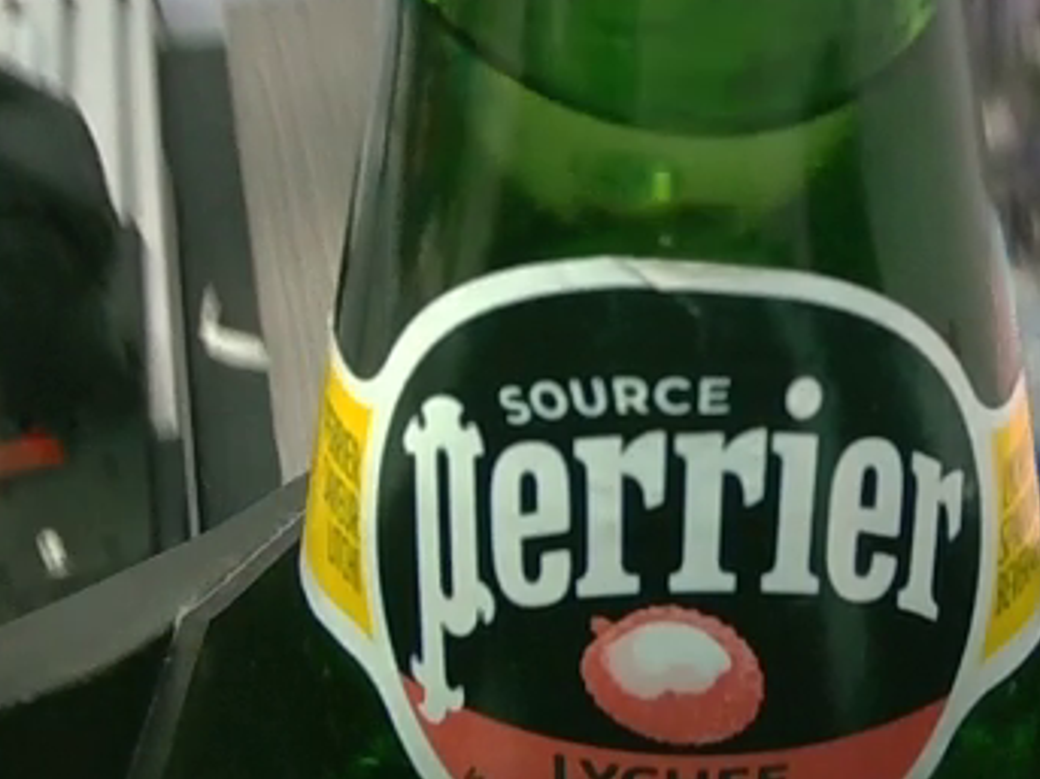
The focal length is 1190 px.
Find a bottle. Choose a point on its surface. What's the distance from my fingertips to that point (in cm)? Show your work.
Where the fingertips would meet: at (676, 484), depth ≈ 14.9 cm
Bottle: at (677, 592), depth ≈ 7.3 cm
Forward = object depth − fingertip depth = 7.3 − 14.9 = -7.6 cm
Right of the fingertips ≈ 0.1 cm
Down from the fingertips ≈ -0.3 cm
Total distance = √(forward² + right² + down²) = √((-7.6)² + 0.1² + (-0.3)²) = 7.6 cm
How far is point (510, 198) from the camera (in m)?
0.073
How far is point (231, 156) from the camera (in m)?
0.625
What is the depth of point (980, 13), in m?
0.434
